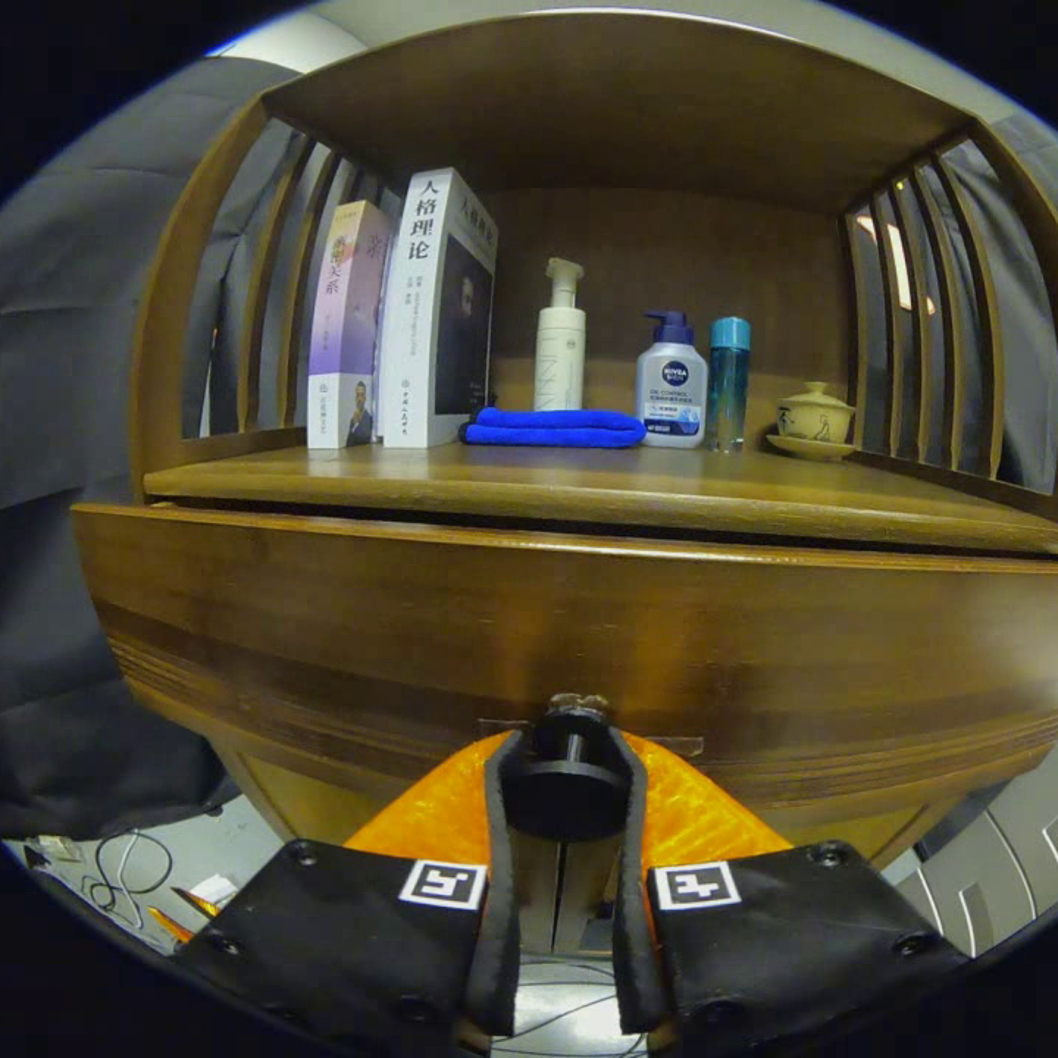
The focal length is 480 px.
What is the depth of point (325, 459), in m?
0.256
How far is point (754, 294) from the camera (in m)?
0.440
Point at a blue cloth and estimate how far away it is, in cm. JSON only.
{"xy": [588, 428], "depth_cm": 35.6}
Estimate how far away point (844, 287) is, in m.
0.420
